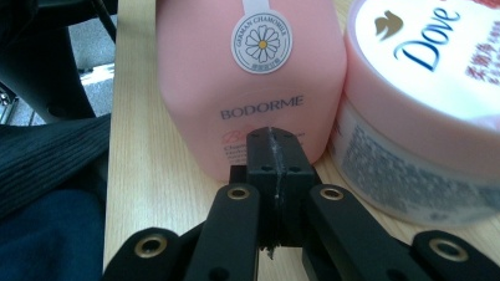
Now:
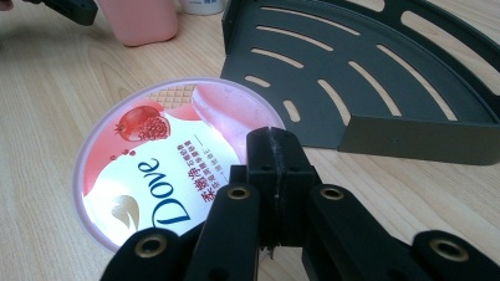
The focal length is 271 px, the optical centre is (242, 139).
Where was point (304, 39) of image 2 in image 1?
out of view
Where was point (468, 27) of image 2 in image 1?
out of view
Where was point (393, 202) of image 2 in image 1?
out of view
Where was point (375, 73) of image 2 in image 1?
out of view
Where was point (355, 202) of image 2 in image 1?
on the gripper
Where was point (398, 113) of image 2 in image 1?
out of view
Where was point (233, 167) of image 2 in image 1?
moved
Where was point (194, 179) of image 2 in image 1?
moved
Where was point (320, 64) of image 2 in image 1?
out of view
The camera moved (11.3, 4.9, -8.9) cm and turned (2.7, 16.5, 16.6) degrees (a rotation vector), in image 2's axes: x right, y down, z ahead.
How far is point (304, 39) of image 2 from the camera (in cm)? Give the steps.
Same point in image 1: out of view, so can't triangulate
Depth by eye ≈ 28.0 cm
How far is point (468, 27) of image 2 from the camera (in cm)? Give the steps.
Same point in image 1: out of view, so can't triangulate
Depth by eye ≈ 21.3 cm
